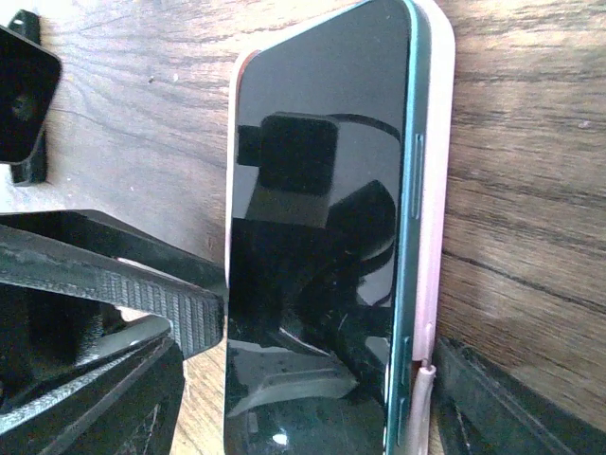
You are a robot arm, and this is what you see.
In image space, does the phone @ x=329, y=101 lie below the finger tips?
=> no
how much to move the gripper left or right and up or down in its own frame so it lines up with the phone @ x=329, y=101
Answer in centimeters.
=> 0.5 cm right, 6.0 cm up
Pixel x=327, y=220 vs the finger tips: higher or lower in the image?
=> higher
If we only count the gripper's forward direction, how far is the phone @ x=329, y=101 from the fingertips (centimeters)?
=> 3.0 cm
